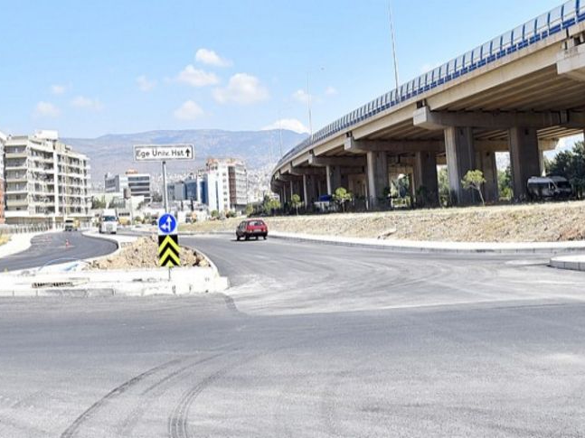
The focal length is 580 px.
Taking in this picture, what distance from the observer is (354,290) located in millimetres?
14340

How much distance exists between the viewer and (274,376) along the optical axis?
6.36 m

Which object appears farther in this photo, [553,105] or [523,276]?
[553,105]

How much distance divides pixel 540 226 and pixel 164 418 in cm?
2851

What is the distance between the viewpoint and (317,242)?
42.7m

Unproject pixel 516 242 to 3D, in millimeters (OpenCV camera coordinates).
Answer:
(11273, 1182, 28985)

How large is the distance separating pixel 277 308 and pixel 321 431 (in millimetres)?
7143

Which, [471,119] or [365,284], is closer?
[365,284]

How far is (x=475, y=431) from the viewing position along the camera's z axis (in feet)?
14.8

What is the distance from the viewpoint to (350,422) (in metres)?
4.82

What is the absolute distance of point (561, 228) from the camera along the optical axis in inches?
1107

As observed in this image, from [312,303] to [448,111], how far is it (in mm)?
46811

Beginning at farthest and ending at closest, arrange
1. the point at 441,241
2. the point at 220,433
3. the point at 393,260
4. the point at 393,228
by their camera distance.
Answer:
the point at 393,228 → the point at 441,241 → the point at 393,260 → the point at 220,433

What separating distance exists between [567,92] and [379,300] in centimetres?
4506

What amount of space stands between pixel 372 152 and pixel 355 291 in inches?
2516

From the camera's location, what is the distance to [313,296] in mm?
13515

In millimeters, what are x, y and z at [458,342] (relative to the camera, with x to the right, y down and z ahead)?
(2187, 1628, 7598)

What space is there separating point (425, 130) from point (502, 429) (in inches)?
2623

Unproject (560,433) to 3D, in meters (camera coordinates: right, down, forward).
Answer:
(2.02, 1.62, 4.34)

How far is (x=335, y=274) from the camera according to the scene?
18.4 metres

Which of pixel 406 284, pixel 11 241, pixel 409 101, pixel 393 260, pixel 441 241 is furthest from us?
pixel 11 241

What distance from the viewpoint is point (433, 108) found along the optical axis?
5365cm

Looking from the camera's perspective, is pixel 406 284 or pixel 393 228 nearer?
pixel 406 284
